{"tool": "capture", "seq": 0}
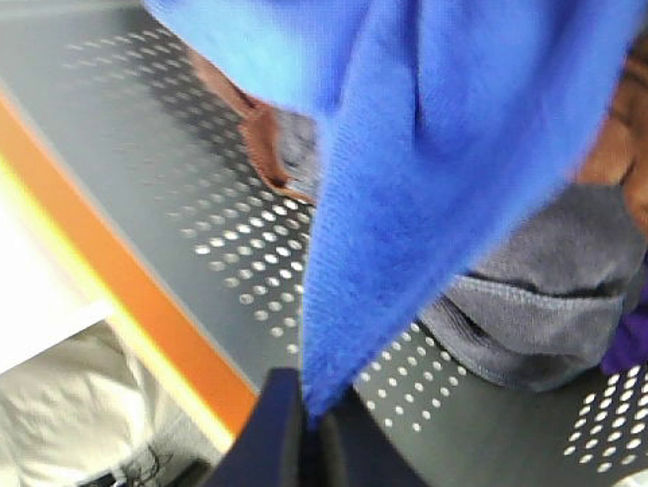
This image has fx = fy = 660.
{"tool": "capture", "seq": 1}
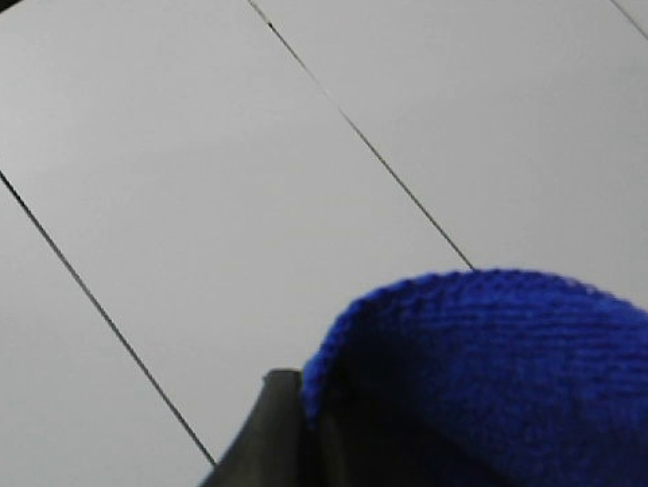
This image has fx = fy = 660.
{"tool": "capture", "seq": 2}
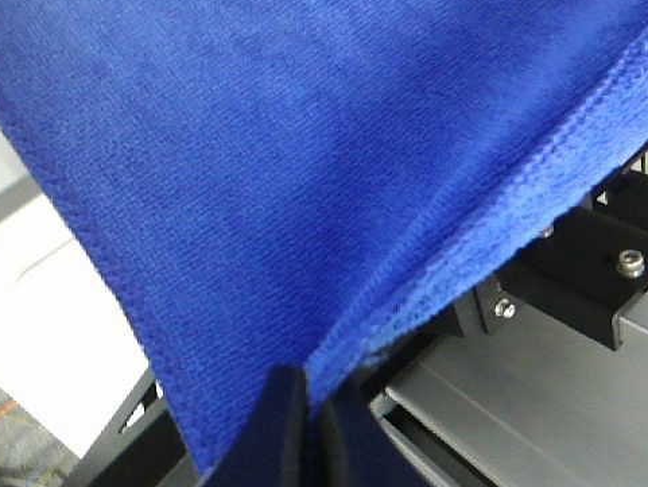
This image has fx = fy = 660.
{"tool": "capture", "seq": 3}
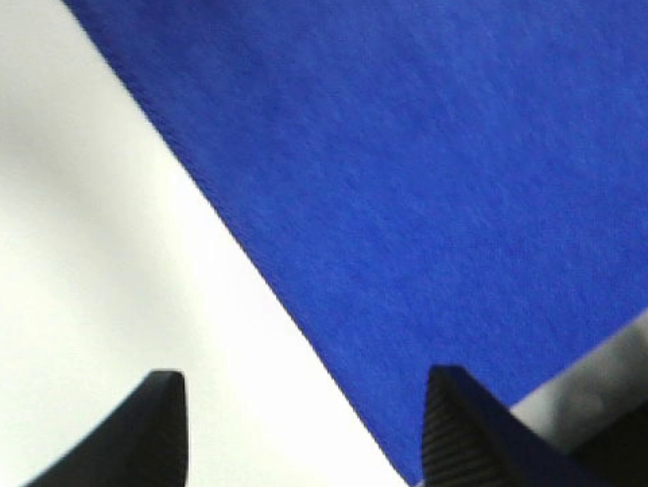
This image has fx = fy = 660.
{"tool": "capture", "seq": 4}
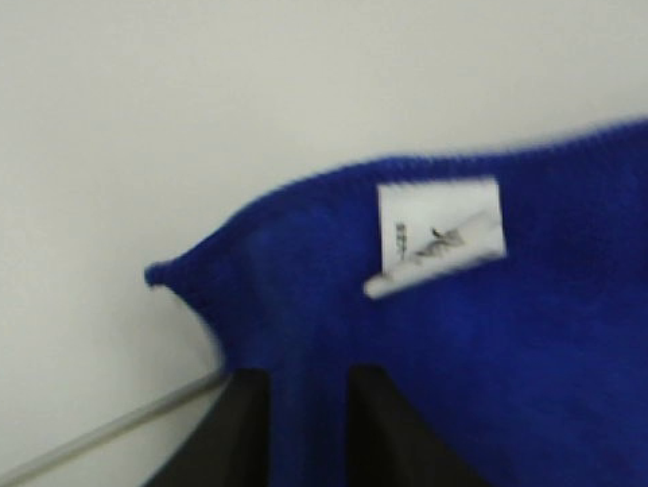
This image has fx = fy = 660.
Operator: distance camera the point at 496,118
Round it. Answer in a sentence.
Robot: Along the camera's viewing axis, the point at 496,118 is 8 in out.
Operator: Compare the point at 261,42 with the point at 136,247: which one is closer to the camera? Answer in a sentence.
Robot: Measured from the camera, the closer of the point at 261,42 and the point at 136,247 is the point at 136,247.
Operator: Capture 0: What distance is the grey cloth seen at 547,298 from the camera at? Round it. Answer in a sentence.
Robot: In camera coordinates, the grey cloth seen at 547,298 has a depth of 11 in.
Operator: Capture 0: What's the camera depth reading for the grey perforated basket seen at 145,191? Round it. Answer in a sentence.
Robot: The depth of the grey perforated basket seen at 145,191 is 12 in.
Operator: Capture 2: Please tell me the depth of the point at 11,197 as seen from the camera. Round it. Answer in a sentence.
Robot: The picture puts the point at 11,197 at a depth of 16 in.
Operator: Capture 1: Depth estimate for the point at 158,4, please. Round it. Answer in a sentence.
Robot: The z-distance from the camera to the point at 158,4 is 36 in.
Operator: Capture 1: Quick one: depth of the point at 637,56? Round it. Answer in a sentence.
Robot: In camera coordinates, the point at 637,56 has a depth of 36 in.
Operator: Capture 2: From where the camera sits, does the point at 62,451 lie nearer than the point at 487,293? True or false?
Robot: false
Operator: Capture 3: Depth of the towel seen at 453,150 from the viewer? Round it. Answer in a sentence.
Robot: Looking through the camera, the towel seen at 453,150 is about 10 in away.
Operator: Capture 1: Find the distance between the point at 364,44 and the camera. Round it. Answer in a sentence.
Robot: The depth of the point at 364,44 is 36 in.
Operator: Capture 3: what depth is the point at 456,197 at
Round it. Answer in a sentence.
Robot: The picture puts the point at 456,197 at a depth of 11 in.
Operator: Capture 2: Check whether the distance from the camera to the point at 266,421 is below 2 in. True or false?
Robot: false
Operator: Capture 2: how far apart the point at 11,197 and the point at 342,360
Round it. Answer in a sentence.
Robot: From the point at 11,197 to the point at 342,360 it is 14 in.
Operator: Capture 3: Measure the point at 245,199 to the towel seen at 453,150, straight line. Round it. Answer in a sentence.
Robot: As the crow flies, the point at 245,199 to the towel seen at 453,150 is 3 in.
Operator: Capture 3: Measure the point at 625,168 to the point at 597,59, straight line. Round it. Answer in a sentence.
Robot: From the point at 625,168 to the point at 597,59 it is 2 in.
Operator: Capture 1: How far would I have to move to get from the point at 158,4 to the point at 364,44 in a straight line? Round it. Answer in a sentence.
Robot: A string stretched from the point at 158,4 to the point at 364,44 would measure 11 in.
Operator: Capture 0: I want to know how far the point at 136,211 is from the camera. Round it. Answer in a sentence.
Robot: In camera coordinates, the point at 136,211 has a depth of 12 in.
